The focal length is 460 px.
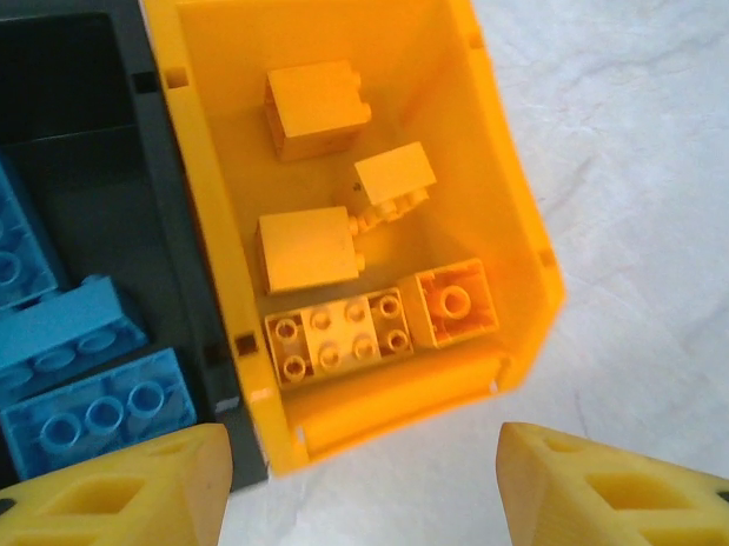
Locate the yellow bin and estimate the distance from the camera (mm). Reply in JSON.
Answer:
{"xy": [514, 214], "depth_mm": 178}

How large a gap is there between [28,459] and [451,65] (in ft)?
0.734

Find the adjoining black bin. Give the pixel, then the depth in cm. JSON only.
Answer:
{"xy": [107, 191], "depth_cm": 20.8}

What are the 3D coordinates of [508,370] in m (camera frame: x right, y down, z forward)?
(0.063, 0.042, 0.202)

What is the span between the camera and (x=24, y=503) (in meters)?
0.062

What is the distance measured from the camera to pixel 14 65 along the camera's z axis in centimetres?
15.6

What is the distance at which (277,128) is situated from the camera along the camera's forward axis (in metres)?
0.210

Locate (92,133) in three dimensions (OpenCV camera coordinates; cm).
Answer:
(-12.5, -6.4, 20.9)

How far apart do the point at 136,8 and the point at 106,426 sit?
15.1 cm

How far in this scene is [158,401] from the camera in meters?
0.183

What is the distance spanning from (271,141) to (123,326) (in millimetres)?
111

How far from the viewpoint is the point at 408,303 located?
0.682 ft

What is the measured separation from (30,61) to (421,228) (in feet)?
0.578

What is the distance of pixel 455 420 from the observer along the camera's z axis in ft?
0.785

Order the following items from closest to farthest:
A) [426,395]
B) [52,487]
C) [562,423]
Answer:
[52,487]
[426,395]
[562,423]

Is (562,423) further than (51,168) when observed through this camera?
Yes

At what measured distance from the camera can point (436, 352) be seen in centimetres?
20.8

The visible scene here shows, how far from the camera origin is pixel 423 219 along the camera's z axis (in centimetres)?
24.4

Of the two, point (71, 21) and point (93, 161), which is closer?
point (71, 21)
